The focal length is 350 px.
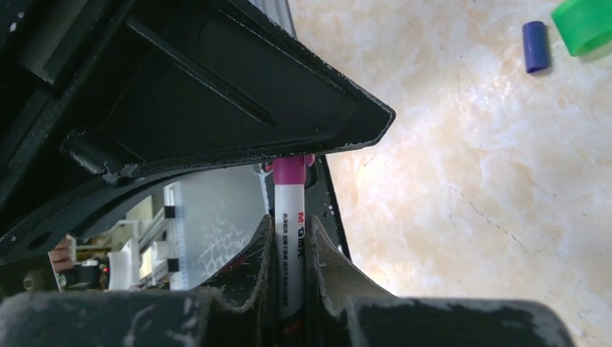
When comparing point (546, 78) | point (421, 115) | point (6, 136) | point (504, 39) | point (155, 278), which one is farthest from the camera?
point (155, 278)

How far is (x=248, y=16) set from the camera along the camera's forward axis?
0.333ft

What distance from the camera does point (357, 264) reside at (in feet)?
1.134

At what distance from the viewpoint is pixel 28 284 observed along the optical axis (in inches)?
5.81

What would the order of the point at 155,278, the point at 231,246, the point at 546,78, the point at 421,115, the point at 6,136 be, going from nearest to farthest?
the point at 6,136 < the point at 546,78 < the point at 421,115 < the point at 231,246 < the point at 155,278

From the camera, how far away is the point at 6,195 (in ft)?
0.307

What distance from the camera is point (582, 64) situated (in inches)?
8.10

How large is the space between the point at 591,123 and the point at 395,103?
0.485ft

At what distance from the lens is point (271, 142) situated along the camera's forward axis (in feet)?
0.354

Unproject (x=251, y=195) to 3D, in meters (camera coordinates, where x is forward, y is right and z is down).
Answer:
(0.515, -0.079, 0.032)

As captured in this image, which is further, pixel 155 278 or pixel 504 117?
pixel 155 278

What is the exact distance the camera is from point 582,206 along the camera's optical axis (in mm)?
203

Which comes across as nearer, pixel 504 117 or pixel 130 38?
pixel 130 38

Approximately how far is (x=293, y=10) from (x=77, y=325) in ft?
1.598

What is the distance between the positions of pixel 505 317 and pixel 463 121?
0.844ft

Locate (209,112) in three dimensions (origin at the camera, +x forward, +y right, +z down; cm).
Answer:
(10.8, -3.0, -1.9)

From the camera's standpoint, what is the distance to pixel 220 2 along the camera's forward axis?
102mm

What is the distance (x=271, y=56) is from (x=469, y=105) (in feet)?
0.668

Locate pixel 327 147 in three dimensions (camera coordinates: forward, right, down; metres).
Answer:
(0.108, 0.007, -0.008)

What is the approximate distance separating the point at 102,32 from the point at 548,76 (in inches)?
9.59

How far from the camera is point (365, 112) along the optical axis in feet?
0.352

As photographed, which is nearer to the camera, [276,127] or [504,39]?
[276,127]
